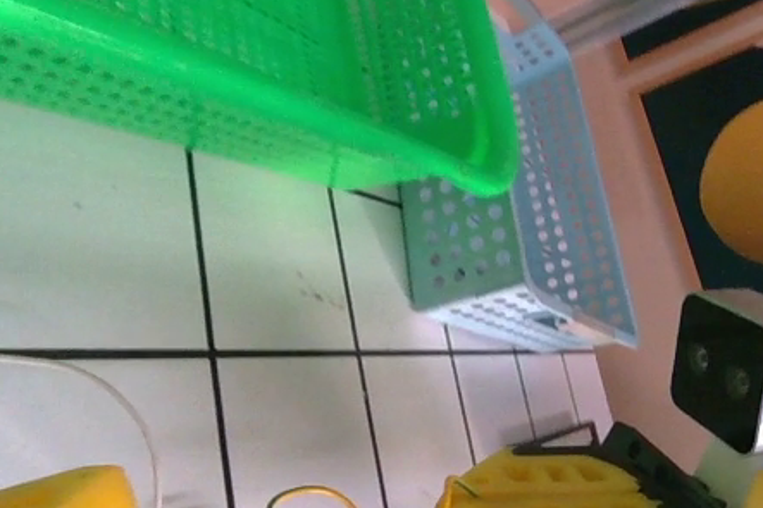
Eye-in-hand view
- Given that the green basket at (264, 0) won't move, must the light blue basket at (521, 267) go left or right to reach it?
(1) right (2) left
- 2
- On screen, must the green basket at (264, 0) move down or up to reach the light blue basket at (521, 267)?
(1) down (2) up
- 1
